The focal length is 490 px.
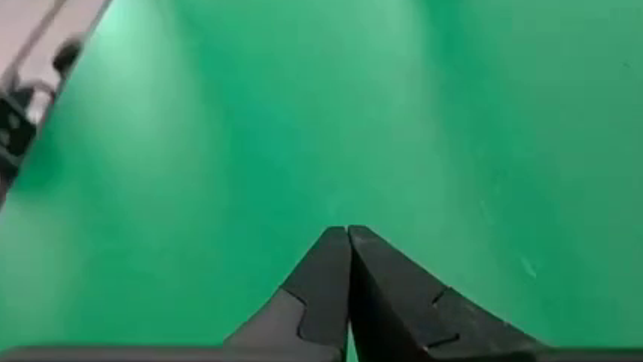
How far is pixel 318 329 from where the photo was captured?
0.062 metres

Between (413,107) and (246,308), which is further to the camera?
(413,107)

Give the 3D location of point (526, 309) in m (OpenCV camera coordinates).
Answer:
(0.078, 0.049, 0.192)

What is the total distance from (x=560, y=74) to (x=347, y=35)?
143 mm

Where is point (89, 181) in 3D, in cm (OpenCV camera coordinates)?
(-15.2, 0.1, 31.1)

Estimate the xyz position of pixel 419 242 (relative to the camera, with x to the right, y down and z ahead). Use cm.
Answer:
(4.3, 2.7, 22.3)

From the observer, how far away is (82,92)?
390mm

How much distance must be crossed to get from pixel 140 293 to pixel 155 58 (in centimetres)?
22.7

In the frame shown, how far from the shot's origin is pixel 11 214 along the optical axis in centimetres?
30.9

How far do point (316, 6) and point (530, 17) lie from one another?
6.24 inches

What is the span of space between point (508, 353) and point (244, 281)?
20.0cm

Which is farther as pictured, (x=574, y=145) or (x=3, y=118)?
(x=3, y=118)

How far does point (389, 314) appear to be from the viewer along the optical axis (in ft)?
0.239

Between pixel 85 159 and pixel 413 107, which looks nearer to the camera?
pixel 413 107

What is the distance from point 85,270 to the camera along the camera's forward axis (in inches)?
10.31

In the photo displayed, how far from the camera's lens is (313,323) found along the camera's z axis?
0.210 ft

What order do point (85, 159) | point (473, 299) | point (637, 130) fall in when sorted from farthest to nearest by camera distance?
point (85, 159)
point (637, 130)
point (473, 299)

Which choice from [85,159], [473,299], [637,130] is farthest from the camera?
[85,159]

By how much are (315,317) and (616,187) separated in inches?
7.77

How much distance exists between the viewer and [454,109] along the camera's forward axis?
0.893 ft

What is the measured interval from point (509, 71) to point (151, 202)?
0.220 metres

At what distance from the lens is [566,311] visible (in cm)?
18.8

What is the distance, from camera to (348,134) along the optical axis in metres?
0.280
